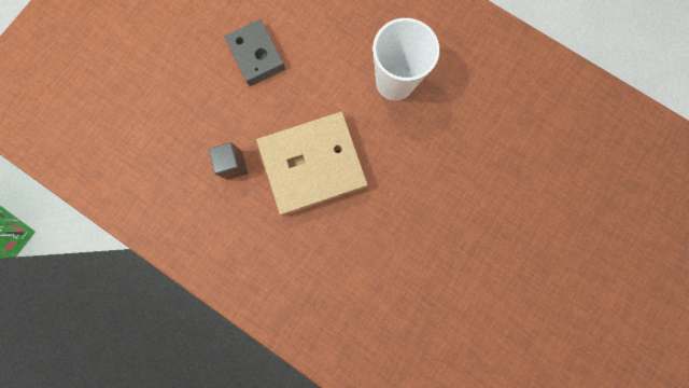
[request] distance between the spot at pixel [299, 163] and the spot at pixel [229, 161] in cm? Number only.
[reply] 9.0
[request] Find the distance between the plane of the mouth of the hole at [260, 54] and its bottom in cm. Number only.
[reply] 1.4
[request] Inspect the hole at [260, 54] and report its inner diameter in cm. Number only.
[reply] 1.8
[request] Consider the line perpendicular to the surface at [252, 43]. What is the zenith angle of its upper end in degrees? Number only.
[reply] 1
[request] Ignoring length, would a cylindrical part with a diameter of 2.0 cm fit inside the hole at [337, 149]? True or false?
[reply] false
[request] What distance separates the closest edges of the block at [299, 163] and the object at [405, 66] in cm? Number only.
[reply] 6.1
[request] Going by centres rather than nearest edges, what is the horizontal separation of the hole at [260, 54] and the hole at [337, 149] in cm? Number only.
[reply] 17.3
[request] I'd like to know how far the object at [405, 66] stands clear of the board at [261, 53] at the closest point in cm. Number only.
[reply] 12.6
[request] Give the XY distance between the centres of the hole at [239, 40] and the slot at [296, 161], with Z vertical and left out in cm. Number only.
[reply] 19.1
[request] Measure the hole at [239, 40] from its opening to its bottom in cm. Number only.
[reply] 1.3
